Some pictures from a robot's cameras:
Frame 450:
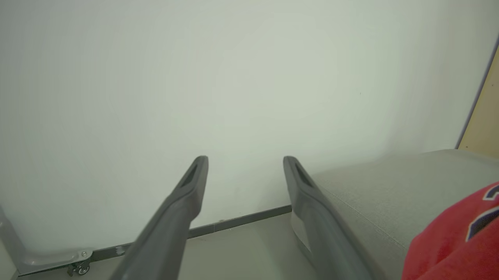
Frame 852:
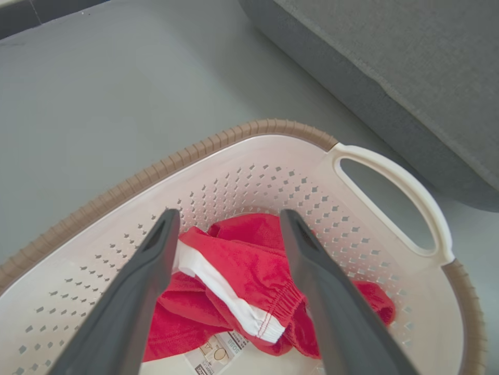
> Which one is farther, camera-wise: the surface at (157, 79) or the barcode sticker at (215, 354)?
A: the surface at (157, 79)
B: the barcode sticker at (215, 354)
A
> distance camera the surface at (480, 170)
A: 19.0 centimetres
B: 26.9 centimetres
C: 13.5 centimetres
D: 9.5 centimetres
B
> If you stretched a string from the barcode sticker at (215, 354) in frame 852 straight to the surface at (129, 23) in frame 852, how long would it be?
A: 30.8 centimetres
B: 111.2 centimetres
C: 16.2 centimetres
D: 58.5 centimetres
D
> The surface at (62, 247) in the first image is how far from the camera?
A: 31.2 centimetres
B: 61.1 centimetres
B
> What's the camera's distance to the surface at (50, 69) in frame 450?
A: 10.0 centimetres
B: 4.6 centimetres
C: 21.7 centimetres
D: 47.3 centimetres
D
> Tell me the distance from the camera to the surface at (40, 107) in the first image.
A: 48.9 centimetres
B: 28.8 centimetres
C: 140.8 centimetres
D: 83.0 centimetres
A
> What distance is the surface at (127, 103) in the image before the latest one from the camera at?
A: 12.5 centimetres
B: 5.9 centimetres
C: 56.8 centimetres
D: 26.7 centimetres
C
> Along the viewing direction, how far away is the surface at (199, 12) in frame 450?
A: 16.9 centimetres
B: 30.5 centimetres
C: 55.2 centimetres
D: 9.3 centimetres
C
